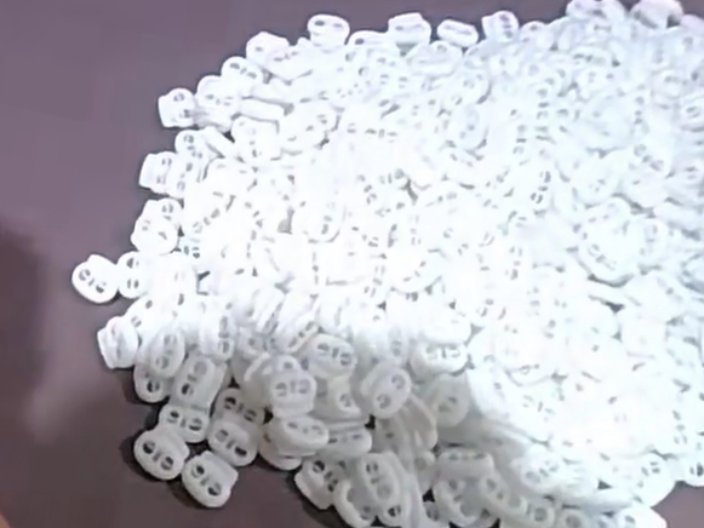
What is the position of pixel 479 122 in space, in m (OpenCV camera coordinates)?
(0.059, -0.066, 0.399)

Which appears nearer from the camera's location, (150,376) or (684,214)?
(150,376)

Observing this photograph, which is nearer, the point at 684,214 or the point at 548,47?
the point at 684,214

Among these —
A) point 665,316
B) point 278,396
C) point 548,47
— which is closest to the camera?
point 278,396

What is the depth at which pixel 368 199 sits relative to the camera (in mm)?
381

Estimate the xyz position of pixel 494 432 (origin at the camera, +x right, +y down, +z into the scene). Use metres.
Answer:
(0.057, 0.068, 0.349)

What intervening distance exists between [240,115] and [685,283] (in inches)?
8.54

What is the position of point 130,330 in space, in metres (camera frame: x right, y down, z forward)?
(-0.097, 0.029, 0.362)

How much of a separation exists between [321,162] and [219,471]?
14.6 cm

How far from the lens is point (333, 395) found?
351 mm

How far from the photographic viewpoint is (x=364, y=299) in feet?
1.209

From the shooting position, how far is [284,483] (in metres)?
0.354

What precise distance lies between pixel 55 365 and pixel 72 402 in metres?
0.019

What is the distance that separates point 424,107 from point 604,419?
0.161 meters

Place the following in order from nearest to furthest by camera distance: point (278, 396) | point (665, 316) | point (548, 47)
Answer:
point (278, 396), point (665, 316), point (548, 47)

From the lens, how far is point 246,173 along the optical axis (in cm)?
39.3

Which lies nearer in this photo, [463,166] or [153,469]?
[153,469]

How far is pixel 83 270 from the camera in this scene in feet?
1.213

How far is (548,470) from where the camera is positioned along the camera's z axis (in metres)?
0.352

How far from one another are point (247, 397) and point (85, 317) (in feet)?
0.269

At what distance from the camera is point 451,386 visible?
353 millimetres

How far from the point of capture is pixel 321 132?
402 mm

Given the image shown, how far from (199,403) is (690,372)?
0.698 feet
